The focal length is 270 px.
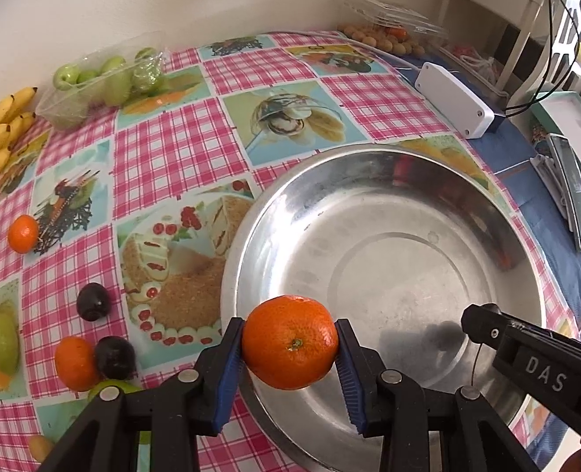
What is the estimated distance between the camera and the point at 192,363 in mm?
144

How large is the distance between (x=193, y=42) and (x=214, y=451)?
1.680 feet

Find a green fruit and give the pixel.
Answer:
(101, 386)

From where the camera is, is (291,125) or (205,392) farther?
(291,125)

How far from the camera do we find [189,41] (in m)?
0.336

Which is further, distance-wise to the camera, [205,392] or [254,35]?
[254,35]

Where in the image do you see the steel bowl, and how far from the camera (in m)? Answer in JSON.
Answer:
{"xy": [480, 226], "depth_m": 0.186}

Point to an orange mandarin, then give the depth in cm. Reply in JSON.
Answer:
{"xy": [289, 342], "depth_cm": 9.1}

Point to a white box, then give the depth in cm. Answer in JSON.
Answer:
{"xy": [454, 100], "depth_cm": 26.0}

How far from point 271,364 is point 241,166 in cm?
16.8

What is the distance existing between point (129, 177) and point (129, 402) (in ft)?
0.676

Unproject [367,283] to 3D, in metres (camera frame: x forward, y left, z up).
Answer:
(0.175, -0.052, -0.032)

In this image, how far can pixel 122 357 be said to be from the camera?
0.126m

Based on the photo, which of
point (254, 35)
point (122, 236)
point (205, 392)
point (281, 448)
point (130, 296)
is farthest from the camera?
point (254, 35)

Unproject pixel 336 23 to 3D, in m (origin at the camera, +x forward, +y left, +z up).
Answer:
(0.389, -0.088, 0.402)

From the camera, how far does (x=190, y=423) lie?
60mm

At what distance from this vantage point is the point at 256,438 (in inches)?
4.89

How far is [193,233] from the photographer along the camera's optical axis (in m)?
0.186

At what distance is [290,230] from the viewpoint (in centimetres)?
17.9

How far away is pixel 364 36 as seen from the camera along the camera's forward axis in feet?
1.187

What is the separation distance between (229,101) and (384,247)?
8.52 inches
